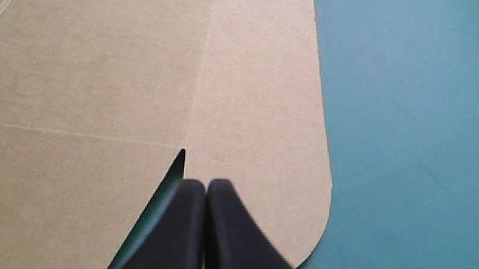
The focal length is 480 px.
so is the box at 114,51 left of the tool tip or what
Yes.

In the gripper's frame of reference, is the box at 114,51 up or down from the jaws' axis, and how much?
Down by 4.1 cm.

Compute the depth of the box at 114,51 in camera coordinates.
40.2 cm.

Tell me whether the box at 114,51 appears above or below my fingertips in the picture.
Above.

